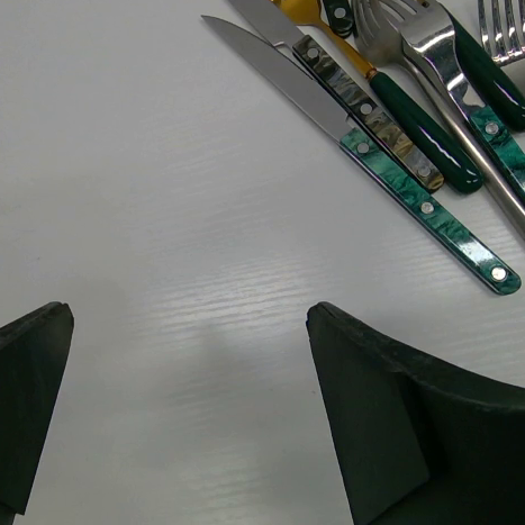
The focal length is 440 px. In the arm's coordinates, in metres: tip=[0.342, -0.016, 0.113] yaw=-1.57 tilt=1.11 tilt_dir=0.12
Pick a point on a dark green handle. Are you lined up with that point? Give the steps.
Dark green handle: at (440, 147)
Spot straight below the gripper: (236, 326)
Error right in the image ~ 0.110 m
Error up in the image ~ 0.088 m
Image right, in the arm's axes = (cos(yaw), sin(yaw)) = (cos(-1.57), sin(-1.57)) = (0.001, -1.000)
Image up, in the arm's axes = (-sin(yaw), cos(yaw)) = (1.000, 0.001)
Move = error right * image right + error up * image up = 0.110 * (0.001, -1.000) + 0.088 * (1.000, 0.001) = (0.088, -0.110) m
Goal = tip + move = (0.342, -0.016) + (0.088, -0.110) = (0.430, -0.126) m
Distance to move = sqrt(0.088**2 + (-0.110)**2) = 0.141 m
Lined up (within 0.02 m)? 0.141 >= 0.02, so no
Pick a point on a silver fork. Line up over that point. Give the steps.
Silver fork: at (512, 47)
Spot straight below the gripper: (236, 326)
Error right in the image ~ 0.150 m
Error up in the image ~ 0.140 m
Image right, in the arm's axes = (cos(yaw), sin(yaw)) = (cos(-1.57), sin(-1.57)) = (0.001, -1.000)
Image up, in the arm's axes = (-sin(yaw), cos(yaw)) = (1.000, 0.001)
Move = error right * image right + error up * image up = 0.150 * (0.001, -1.000) + 0.140 * (1.000, 0.001) = (0.140, -0.150) m
Goal = tip + move = (0.342, -0.016) + (0.140, -0.150) = (0.482, -0.166) m
Distance to move = sqrt(0.140**2 + (-0.150)**2) = 0.205 m
Lined up to begin with (within 0.02 m)? 0.205 >= 0.02, so no
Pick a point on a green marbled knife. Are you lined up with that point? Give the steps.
Green marbled knife: at (274, 66)
Spot straight below the gripper: (236, 326)
Error right in the image ~ 0.027 m
Error up in the image ~ 0.150 m
Image right, in the arm's axes = (cos(yaw), sin(yaw)) = (cos(-1.57), sin(-1.57)) = (0.001, -1.000)
Image up, in the arm's axes = (-sin(yaw), cos(yaw)) = (1.000, 0.001)
Move = error right * image right + error up * image up = 0.027 * (0.001, -1.000) + 0.150 * (1.000, 0.001) = (0.150, -0.027) m
Goal = tip + move = (0.342, -0.016) + (0.150, -0.027) = (0.492, -0.043) m
Distance to move = sqrt(0.150**2 + (-0.027)**2) = 0.152 m
Lined up (within 0.02 m)? 0.152 >= 0.02, so no
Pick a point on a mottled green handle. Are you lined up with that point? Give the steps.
Mottled green handle: at (437, 220)
Spot straight below the gripper: (236, 326)
Error right in the image ~ 0.106 m
Error up in the image ~ 0.051 m
Image right, in the arm's axes = (cos(yaw), sin(yaw)) = (cos(-1.57), sin(-1.57)) = (0.001, -1.000)
Image up, in the arm's axes = (-sin(yaw), cos(yaw)) = (1.000, 0.001)
Move = error right * image right + error up * image up = 0.106 * (0.001, -1.000) + 0.051 * (1.000, 0.001) = (0.051, -0.106) m
Goal = tip + move = (0.342, -0.016) + (0.051, -0.106) = (0.393, -0.122) m
Distance to move = sqrt(0.051**2 + (-0.106)**2) = 0.118 m
Lined up (within 0.02 m)? 0.118 >= 0.02, so no
